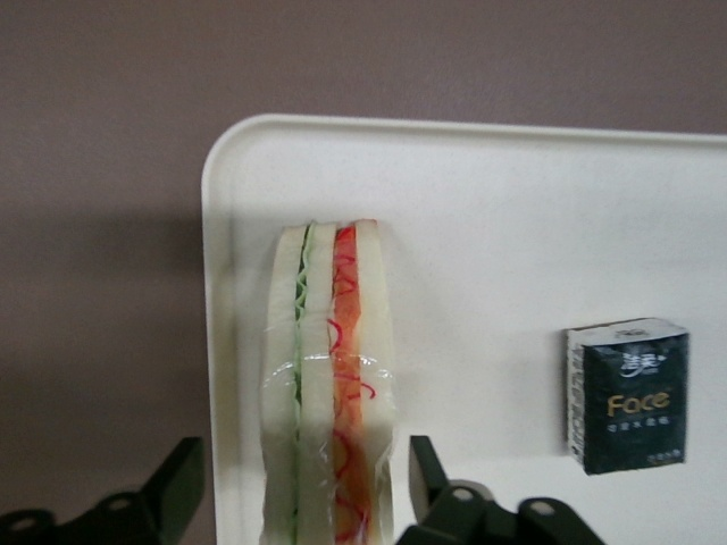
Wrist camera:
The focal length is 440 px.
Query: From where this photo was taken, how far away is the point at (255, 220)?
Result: 8.5 inches
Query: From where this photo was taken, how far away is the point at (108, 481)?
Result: 9.4 inches
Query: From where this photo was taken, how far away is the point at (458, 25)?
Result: 8.1 inches
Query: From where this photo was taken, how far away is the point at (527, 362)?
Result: 9.3 inches
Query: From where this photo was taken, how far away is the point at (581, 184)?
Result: 8.7 inches
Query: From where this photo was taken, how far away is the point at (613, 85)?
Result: 8.4 inches
